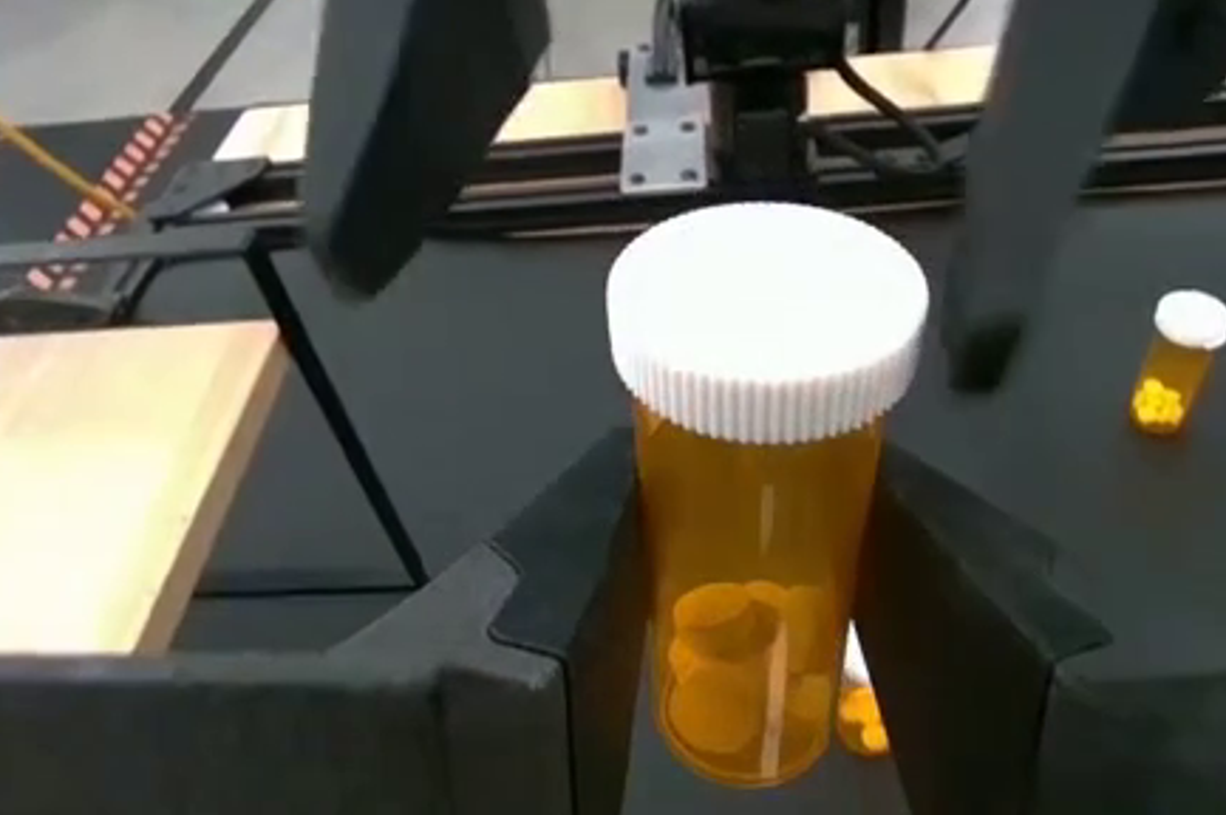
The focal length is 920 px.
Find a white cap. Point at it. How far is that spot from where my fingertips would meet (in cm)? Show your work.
Where the fingertips would meet: pixel (741, 485), depth ≈ 11.0 cm
White cap: pixel (765, 295), depth ≈ 7.7 cm
Ahead = object depth - fingertip depth = 7.7 - 11.0 = -3.3 cm
Right of the fingertips ≈ -0.1 cm
Down from the fingertips ≈ -2.1 cm
Total distance = √(ahead² + right² + down²) = √((-3.3)² + (-0.1)² + (-2.1)²) = 3.9 cm
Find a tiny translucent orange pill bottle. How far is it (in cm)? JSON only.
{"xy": [1193, 318], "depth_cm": 36.2}
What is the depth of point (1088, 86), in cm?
7.5
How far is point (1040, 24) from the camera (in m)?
0.077
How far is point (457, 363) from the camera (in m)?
0.467
